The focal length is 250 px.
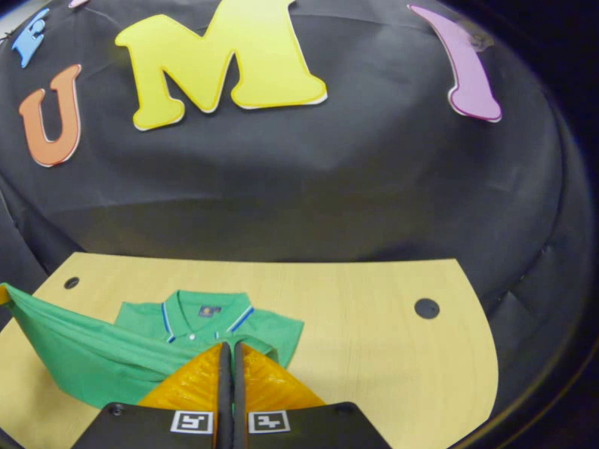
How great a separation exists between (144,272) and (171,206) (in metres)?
0.214

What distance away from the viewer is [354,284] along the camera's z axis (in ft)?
1.542

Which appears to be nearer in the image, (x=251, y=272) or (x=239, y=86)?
(x=239, y=86)

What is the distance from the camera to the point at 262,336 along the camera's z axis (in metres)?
0.356

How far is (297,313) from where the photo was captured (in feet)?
1.328

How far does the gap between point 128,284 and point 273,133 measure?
486mm

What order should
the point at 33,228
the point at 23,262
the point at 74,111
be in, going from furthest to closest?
the point at 33,228, the point at 23,262, the point at 74,111

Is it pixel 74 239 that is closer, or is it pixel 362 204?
pixel 362 204

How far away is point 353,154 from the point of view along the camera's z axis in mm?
381

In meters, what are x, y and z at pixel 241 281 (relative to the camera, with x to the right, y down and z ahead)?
(-0.117, 0.135, 0.476)

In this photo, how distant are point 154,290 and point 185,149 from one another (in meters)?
0.344

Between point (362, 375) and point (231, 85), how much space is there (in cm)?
54.1

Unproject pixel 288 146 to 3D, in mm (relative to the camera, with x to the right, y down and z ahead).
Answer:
(-11, -142, 375)

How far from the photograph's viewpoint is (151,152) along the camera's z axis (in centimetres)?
37.4

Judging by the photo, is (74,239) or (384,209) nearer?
(384,209)

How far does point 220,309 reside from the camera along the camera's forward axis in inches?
15.83

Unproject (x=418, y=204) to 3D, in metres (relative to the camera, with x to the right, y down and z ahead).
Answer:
(0.238, -0.046, 0.434)

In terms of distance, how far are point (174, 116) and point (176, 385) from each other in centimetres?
43.3

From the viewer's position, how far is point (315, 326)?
0.378 meters

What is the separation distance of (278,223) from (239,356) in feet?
1.200

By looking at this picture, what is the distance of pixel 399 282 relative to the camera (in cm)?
46.8

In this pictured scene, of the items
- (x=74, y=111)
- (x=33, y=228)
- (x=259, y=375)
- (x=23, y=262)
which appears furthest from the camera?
(x=33, y=228)

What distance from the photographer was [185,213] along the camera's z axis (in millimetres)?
448
